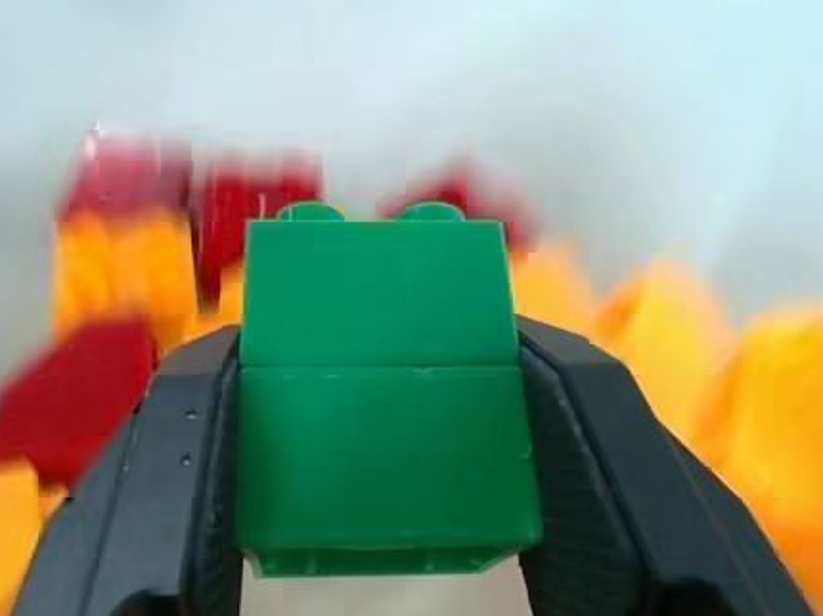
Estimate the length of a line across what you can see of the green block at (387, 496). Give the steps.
True size ≈ 2.3 cm
Edges: (387, 371), (388, 573)
Apparent size = √((388 − 387)² + (573 − 371)²) = 202 px
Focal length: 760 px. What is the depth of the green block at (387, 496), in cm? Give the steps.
Distance = focal length × true size / apparent size = 760 × 2.3 / 202 = 8.7 cm
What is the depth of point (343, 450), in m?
0.08
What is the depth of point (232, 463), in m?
0.08
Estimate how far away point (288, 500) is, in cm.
7.7
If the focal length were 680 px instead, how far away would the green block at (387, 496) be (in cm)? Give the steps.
Distance = focal length × true size / apparent size = 680 × 2.3 / 202 = 7.7 cm
